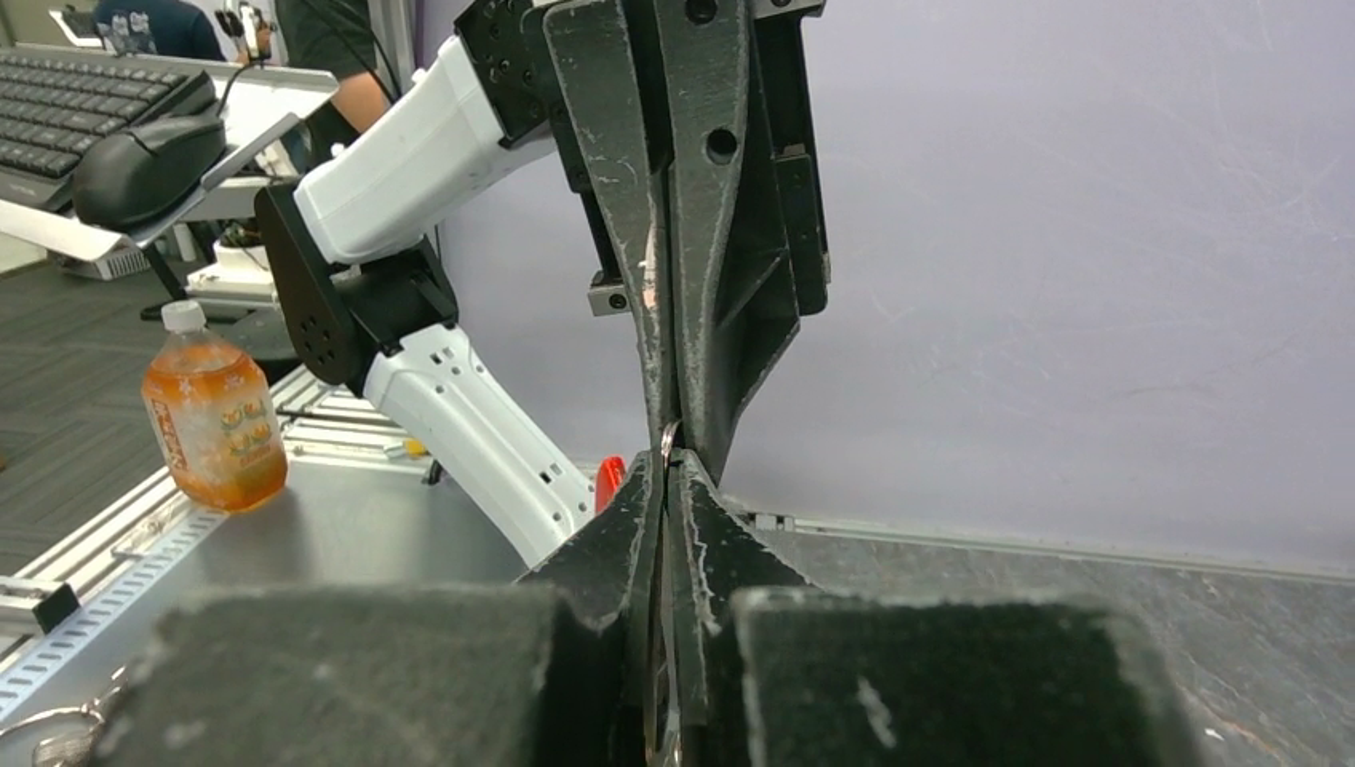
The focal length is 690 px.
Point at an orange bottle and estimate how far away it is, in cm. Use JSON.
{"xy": [205, 384], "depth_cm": 60.6}
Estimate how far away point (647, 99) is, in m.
0.175
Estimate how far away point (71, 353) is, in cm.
262.8
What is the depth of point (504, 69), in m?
0.291
